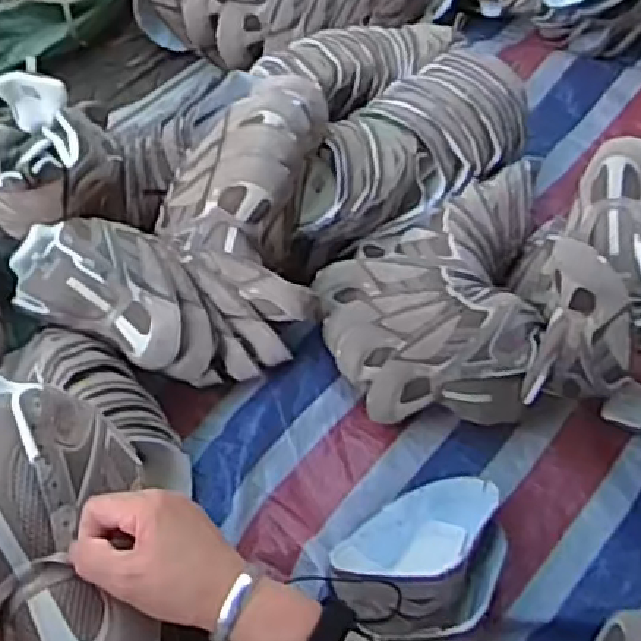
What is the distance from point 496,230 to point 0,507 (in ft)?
2.564

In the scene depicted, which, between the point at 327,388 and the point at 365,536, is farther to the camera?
the point at 327,388

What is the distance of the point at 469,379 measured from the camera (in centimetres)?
101.4

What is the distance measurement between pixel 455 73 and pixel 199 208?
437 millimetres

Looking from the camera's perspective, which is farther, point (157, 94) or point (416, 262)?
point (157, 94)

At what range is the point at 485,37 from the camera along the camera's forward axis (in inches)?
61.87

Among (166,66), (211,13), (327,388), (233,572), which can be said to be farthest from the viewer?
(166,66)

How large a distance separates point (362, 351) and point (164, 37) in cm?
73.1

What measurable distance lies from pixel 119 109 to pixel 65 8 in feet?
0.632

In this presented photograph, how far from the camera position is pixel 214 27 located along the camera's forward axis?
4.303ft

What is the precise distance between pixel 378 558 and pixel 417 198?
20.01 inches

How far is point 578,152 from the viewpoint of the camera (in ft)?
4.557

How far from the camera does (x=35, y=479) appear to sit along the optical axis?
0.497 metres

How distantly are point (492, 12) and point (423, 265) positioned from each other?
71.5 cm

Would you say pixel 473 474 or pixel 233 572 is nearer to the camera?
pixel 233 572

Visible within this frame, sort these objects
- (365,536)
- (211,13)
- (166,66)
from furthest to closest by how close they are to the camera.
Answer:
1. (166,66)
2. (211,13)
3. (365,536)

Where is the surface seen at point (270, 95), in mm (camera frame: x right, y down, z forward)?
(-64, -281, 1054)

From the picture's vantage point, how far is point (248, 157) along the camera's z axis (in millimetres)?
1002

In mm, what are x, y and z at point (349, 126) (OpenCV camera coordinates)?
(38, -264, 1150)

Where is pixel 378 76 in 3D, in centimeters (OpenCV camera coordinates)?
(8.3, -35.3, 123.1)

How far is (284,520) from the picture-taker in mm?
994

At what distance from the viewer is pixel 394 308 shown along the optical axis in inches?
41.16

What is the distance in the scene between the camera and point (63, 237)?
1.004 meters
